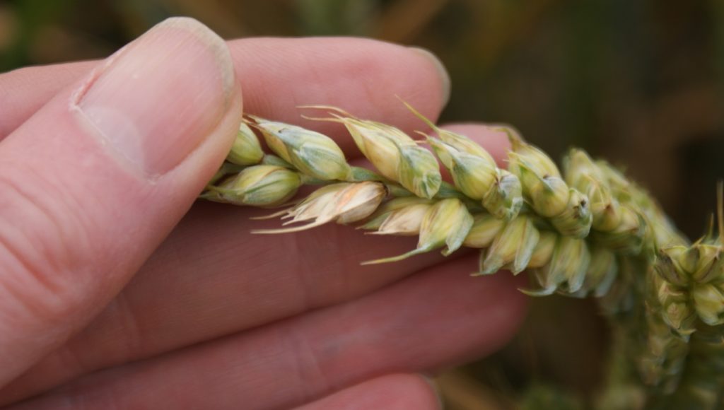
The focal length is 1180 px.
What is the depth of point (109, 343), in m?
0.14
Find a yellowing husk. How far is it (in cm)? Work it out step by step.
Position in the image: (335, 206)
Edge pixels: (254, 232), (386, 189)
Span in pixels = sqrt((386 - 254)**2 + (232 - 189)**2) = 139 px
Real span ~ 1.4 cm
Depth = focal length * real span / span in pixels = 1180 * 1.4 / 139 = 11.9 cm
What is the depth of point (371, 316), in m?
0.15
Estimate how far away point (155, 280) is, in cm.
14.3
